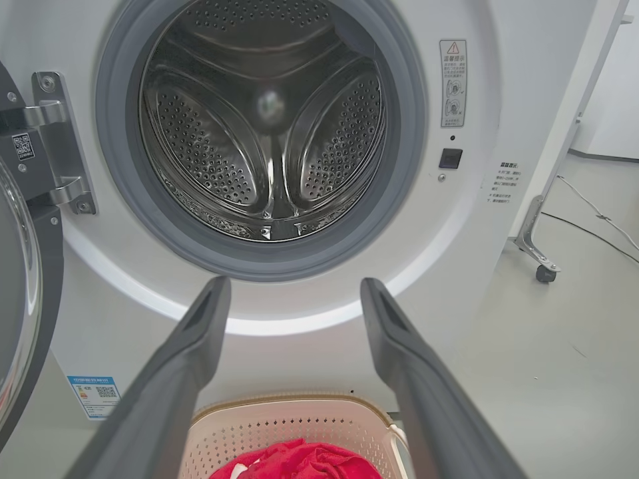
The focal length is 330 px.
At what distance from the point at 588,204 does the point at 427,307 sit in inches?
67.38

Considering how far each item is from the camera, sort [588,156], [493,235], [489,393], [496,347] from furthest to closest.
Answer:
[588,156] > [496,347] > [489,393] > [493,235]

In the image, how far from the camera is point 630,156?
2334 mm

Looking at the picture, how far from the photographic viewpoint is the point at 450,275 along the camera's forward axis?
391mm

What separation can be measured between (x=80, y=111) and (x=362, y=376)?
18.10 inches

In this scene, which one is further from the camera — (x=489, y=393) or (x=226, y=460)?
(x=489, y=393)

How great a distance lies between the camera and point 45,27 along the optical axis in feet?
0.758

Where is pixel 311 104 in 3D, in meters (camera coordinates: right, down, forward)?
(-0.014, -0.236, 0.563)

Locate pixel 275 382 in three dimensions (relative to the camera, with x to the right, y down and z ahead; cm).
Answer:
(-6.2, 20.3, 45.2)

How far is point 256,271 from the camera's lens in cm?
37.7

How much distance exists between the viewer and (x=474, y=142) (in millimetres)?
324

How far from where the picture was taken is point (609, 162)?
2315 mm

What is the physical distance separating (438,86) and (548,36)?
9.5 cm

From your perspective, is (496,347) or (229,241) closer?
(229,241)

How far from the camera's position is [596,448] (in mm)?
548

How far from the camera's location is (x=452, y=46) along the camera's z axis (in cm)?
28.0

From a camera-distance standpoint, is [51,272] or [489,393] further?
[489,393]

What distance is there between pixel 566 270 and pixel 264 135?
3.404 feet

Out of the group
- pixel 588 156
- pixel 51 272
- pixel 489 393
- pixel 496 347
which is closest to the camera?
pixel 51 272

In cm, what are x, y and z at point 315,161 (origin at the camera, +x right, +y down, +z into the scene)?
(-0.8, -14.9, 63.2)

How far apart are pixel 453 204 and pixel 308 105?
0.330 metres

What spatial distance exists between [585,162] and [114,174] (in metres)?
2.885

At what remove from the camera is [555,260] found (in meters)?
1.100
